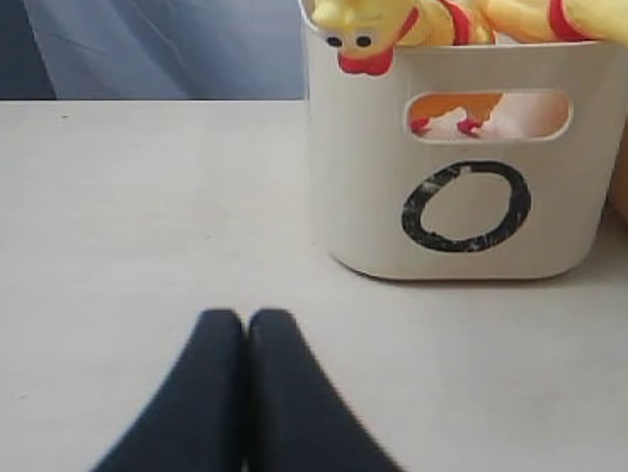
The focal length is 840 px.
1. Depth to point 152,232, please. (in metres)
The depth is 0.519 metres.
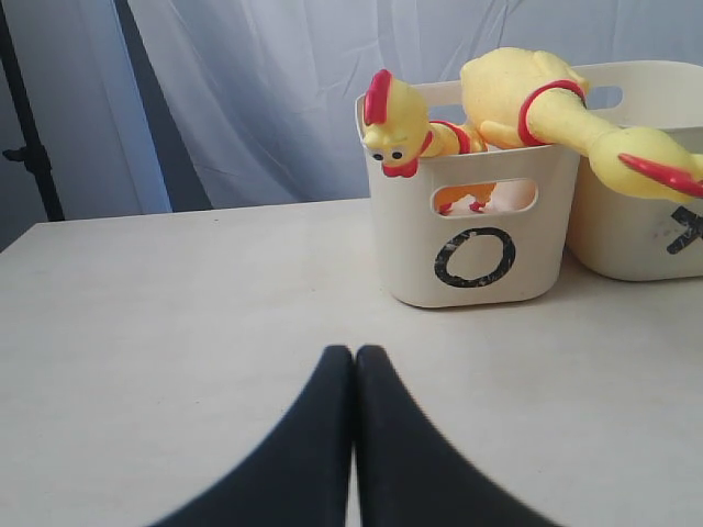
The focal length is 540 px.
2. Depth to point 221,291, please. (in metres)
The depth is 0.528 metres.
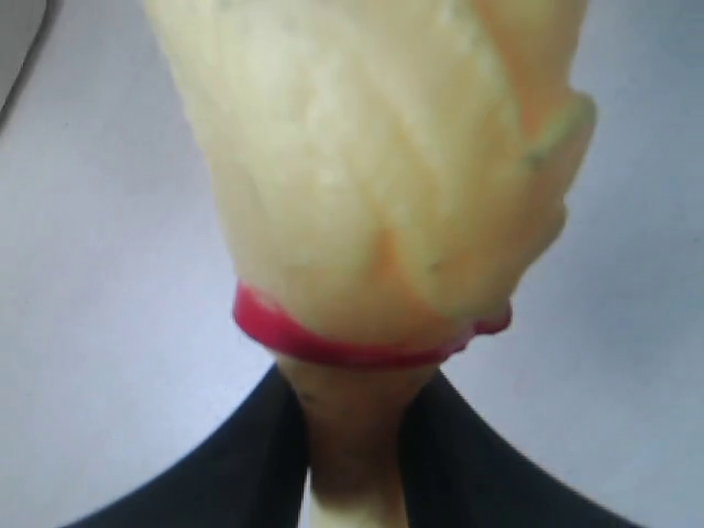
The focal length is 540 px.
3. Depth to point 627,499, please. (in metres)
The depth is 0.244 metres.
